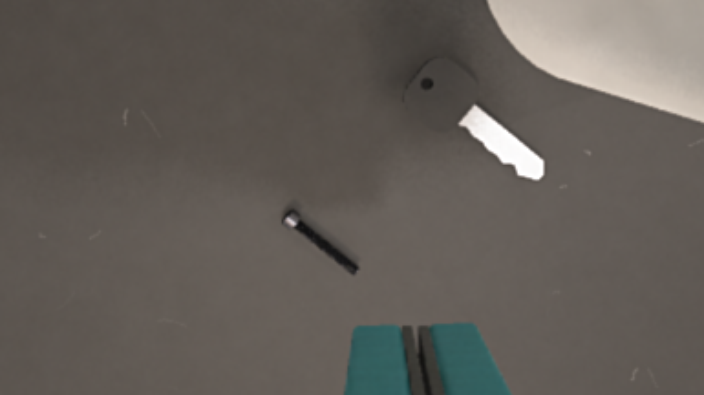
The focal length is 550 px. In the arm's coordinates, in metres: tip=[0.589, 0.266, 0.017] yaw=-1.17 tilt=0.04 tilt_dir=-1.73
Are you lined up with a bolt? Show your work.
Bolt: at (320, 242)
Going straight down, the gripper lands at: (381, 217)
Offset right in the image ≈ -0.021 m
Offset up in the image ≈ -0.005 m
Image right, in the arm's axes = (cos(yaw), sin(yaw)) = (cos(-1.17), sin(-1.17)) = (0.390, -0.921)
Image up, in the arm's axes = (-sin(yaw), cos(yaw)) = (0.921, 0.390)
Move = offset right · image right + offset up · image up = -0.021 · (0.390, -0.921) + (-0.005) · (0.921, 0.390) = (-0.013, 0.017) m
Goal = tip + move = (0.589, 0.266) + (-0.013, 0.017) = (0.576, 0.283) m
Length of the move = √((-0.013)² + 0.017²) = 0.021 m
Lined up (within 0.02 m)? 0.021 ≥ 0.02, so no
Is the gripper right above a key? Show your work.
Key: at (459, 108)
Going straight down, the gripper lands at: (381, 217)
Offset right in the image ≈ 0.025 m
Offset up in the image ≈ 0.037 m
Image right, in the arm's axes = (cos(yaw), sin(yaw)) = (cos(-1.17), sin(-1.17)) = (0.390, -0.921)
Image up, in the arm's axes = (-sin(yaw), cos(yaw)) = (0.921, 0.390)
Move = offset right · image right + offset up · image up = 0.025 · (0.390, -0.921) + 0.037 · (0.921, 0.390) = (0.044, -0.009) m
Goal = tip + move = (0.589, 0.266) + (0.044, -0.009) = (0.633, 0.257) m
Length of the move = √(0.044² + (-0.009)²) = 0.045 m
Lined up (within 0.02 m)? 0.045 ≥ 0.02, so no
